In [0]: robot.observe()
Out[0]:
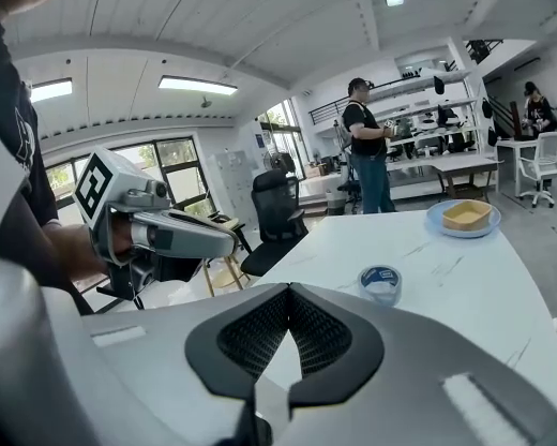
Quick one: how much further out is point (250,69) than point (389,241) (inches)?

Roughly 58.5 inches.

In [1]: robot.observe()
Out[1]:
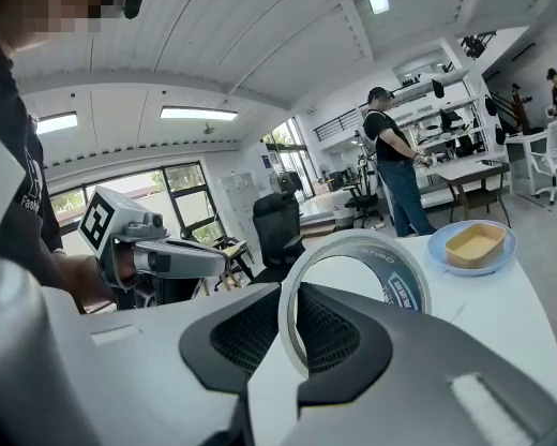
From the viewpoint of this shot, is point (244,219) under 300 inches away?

Yep.

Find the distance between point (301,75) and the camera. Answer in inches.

Roughly 85.1 inches.

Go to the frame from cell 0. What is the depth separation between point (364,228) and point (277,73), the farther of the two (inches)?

Roughly 69.1 inches.

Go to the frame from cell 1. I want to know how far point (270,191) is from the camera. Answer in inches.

Roughly 198.8 inches.

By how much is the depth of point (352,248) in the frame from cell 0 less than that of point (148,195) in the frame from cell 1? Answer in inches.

95.8 inches.

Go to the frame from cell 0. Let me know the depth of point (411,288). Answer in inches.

Roughly 10.7 inches.

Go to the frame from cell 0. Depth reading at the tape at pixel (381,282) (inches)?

Roughly 12.6 inches.

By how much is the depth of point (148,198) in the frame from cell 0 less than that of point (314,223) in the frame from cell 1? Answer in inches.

133.7 inches.

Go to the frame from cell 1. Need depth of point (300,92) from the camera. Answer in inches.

Roughly 107.1 inches.

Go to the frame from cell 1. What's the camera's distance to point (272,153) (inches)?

Roughly 204.6 inches.

